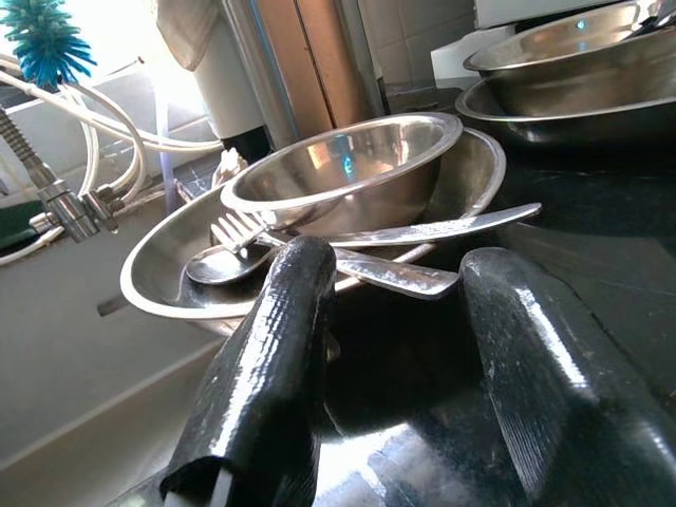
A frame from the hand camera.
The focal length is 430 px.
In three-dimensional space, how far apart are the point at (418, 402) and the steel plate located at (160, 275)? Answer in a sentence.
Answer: The actual distance between the point at (418, 402) and the steel plate located at (160, 275) is close to 154 mm.
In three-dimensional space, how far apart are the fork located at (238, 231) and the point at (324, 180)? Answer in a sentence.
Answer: The actual distance between the fork located at (238, 231) and the point at (324, 180) is close to 59 mm.
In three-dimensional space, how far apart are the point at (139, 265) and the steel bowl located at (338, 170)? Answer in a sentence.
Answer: The actual distance between the point at (139, 265) and the steel bowl located at (338, 170) is close to 119 mm.
